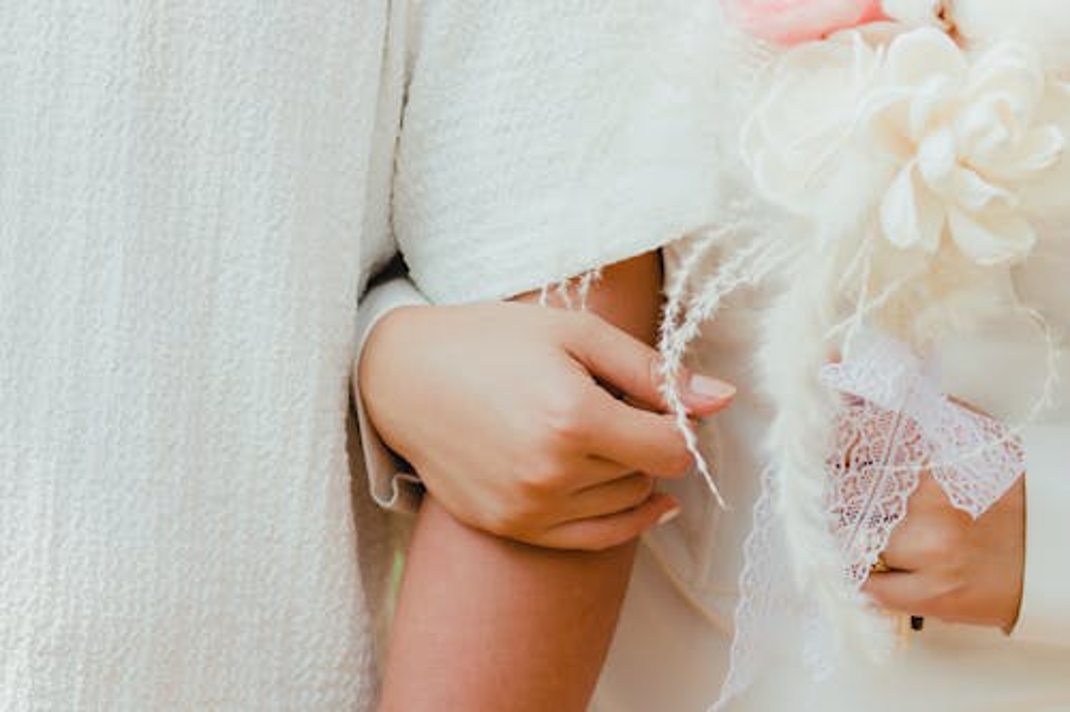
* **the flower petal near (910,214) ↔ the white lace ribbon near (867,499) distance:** 5.5 inches.
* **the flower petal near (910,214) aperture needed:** 0.9 inches.
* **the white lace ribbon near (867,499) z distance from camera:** 35.6 inches.
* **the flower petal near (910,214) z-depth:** 31.9 inches.
